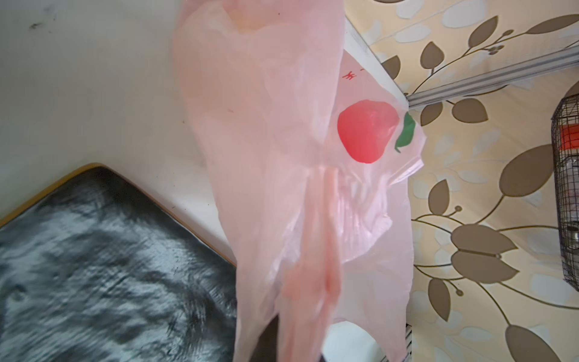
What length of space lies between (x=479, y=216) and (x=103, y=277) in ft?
2.690

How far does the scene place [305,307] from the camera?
0.249 feet

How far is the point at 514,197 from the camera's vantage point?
21.44 inches

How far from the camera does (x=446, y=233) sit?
0.636 meters

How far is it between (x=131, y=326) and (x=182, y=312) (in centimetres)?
3.6

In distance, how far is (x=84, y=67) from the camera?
0.485ft

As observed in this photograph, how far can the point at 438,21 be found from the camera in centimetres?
44.9

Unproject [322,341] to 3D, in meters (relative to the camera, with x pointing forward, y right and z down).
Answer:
(0.065, 0.011, 0.048)

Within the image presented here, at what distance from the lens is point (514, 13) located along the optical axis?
419 mm

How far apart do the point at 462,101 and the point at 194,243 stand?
851 mm

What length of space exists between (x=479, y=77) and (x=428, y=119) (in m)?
0.160

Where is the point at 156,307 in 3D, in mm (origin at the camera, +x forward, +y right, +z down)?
(163, -108, 96)

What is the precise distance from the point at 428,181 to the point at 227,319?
0.737 meters

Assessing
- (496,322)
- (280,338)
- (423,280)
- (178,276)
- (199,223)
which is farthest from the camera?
(423,280)

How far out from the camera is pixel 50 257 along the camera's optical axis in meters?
0.122

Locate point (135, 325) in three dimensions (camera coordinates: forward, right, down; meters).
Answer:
(0.154, -0.117, 0.103)

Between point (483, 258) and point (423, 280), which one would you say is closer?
point (483, 258)

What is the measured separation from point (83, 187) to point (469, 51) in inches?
30.76

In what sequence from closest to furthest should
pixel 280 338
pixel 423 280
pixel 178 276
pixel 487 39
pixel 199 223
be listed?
1. pixel 280 338
2. pixel 178 276
3. pixel 199 223
4. pixel 487 39
5. pixel 423 280

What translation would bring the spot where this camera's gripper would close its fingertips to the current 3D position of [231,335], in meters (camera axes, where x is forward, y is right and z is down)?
(0.109, -0.057, 0.094)

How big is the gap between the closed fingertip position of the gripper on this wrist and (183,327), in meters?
0.142

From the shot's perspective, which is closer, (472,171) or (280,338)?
(280,338)

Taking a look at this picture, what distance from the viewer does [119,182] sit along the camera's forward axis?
0.141 m

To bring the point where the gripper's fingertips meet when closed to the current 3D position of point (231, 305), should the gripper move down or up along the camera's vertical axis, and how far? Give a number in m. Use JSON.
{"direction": "down", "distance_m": 0.066}

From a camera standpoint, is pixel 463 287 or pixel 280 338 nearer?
pixel 280 338

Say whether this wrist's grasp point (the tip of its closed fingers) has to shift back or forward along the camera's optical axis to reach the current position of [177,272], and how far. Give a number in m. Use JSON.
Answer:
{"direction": "forward", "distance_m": 0.079}

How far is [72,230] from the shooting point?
0.127 m
